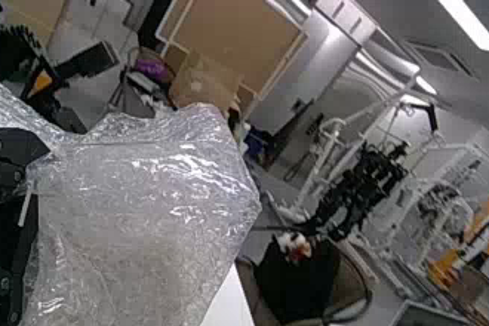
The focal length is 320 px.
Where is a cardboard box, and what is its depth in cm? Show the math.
Position in the image: (206, 83)
Edges: (177, 74), (231, 101)
Size in pixels = sqrt((231 - 177)^2 + (101 - 74)^2) = 60 px
Actual size ≈ 36.8 cm
Distance from the camera = focal length * actual size / size in pixels = 320 * 36.8 / 60 = 196.3 cm
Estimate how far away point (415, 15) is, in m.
3.888
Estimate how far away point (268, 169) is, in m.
4.959
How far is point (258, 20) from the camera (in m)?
3.368
